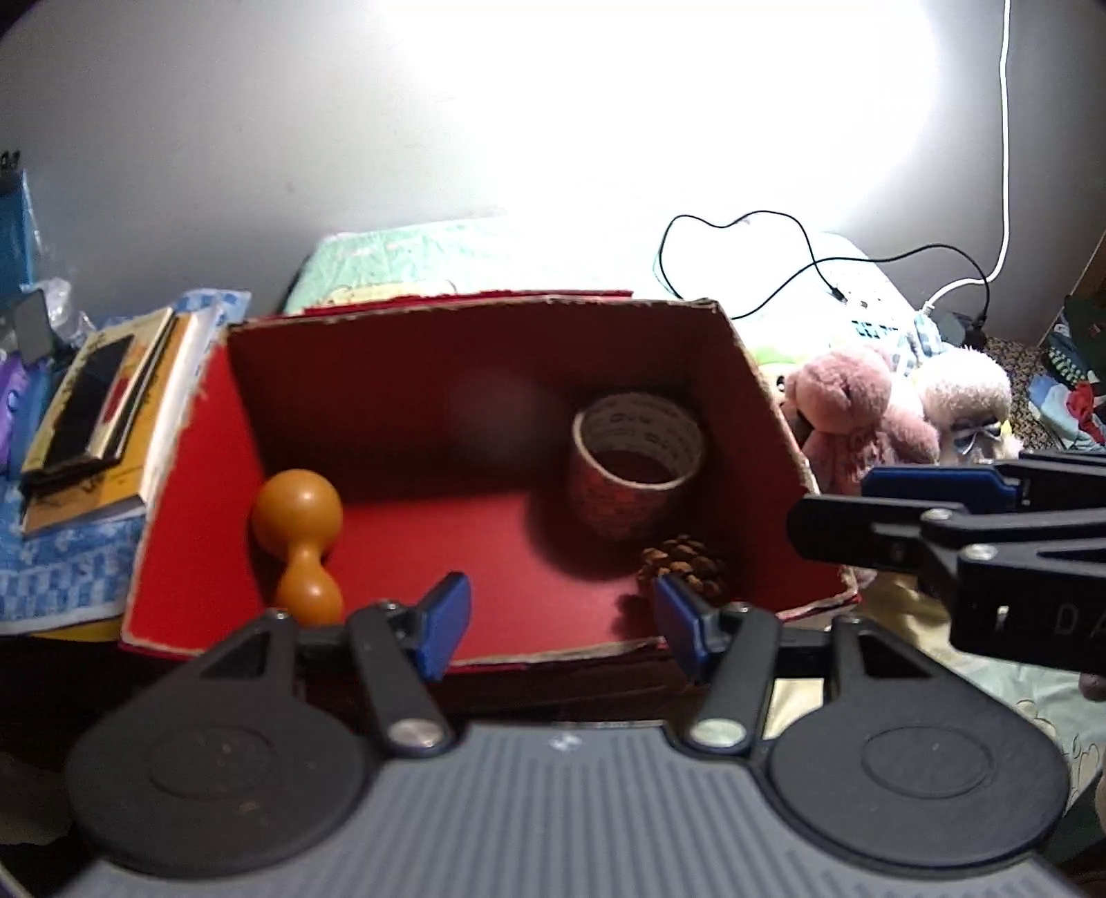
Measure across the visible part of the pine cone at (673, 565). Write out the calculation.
True span ≈ 4.4 cm
Opposite edges: (643, 564), (724, 569)
Span in pixels = sqrt((724 - 643)^2 + (569 - 564)^2) = 81 px
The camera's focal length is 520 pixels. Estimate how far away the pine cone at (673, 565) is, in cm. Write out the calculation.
Depth = focal length * true span / span in pixels = 520 * 4.4 / 81 = 28.2 cm
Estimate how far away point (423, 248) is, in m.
0.53
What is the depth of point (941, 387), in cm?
28.1
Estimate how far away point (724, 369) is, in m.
0.27
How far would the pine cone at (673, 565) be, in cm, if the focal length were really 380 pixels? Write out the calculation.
Depth = focal length * true span / span in pixels = 380 * 4.4 / 81 = 20.6 cm
